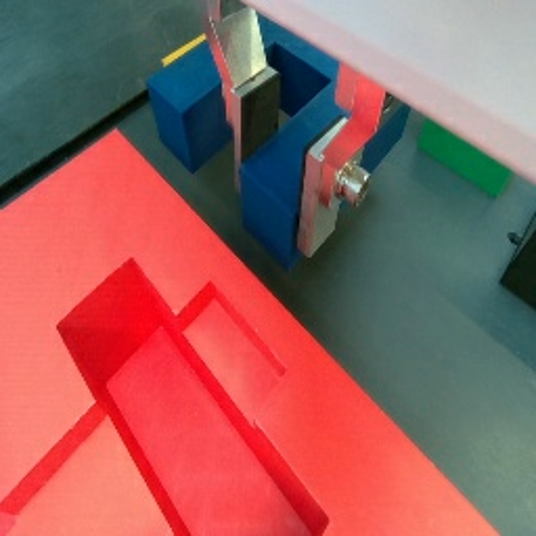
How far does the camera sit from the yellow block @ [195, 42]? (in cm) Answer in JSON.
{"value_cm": 25.1}
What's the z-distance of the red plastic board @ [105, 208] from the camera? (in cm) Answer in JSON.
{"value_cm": 15.0}
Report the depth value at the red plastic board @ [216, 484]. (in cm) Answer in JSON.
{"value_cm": 13.9}
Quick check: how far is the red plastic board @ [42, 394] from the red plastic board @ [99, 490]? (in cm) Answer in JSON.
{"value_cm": 3.2}
